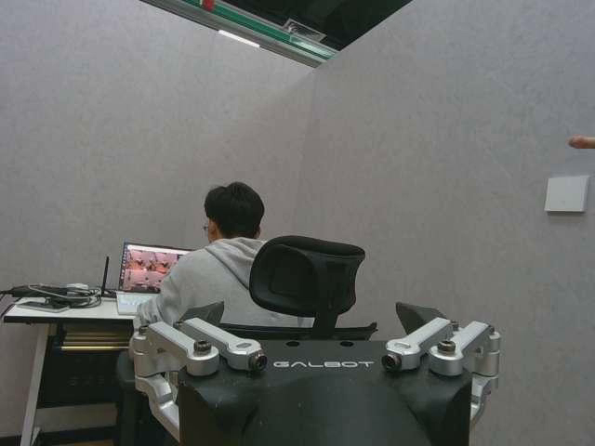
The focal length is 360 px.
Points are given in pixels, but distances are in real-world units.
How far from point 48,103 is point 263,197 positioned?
111.2 cm

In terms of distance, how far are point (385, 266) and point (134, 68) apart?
1512 mm

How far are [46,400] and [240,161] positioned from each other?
140.5 cm

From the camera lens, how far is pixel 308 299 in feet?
2.389

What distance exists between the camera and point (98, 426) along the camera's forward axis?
172.3cm

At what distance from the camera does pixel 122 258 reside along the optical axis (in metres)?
1.784

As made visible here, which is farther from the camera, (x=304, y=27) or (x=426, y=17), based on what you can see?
(x=304, y=27)

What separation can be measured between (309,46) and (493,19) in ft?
10.908

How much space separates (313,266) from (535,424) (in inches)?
28.01

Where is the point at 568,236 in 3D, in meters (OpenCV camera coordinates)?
(0.666, 0.027, 0.878)

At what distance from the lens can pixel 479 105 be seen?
3.777 feet

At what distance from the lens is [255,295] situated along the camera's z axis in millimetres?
707

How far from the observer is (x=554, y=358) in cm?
86.9

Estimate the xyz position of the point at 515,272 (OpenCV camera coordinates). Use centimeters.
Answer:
(59.8, 12.8, 97.7)

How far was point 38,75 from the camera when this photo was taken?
160.2cm

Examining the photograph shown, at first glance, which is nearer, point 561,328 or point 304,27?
point 561,328

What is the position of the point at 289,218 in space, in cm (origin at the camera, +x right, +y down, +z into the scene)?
(-2.6, -3.9, 219.8)

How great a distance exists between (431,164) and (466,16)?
0.518m

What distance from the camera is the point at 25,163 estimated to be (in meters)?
1.594

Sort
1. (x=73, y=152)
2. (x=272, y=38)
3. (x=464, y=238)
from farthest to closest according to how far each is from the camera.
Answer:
(x=272, y=38)
(x=73, y=152)
(x=464, y=238)

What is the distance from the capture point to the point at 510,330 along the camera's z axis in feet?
3.169

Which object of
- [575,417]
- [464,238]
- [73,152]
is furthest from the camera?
[73,152]

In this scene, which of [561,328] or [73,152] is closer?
[561,328]
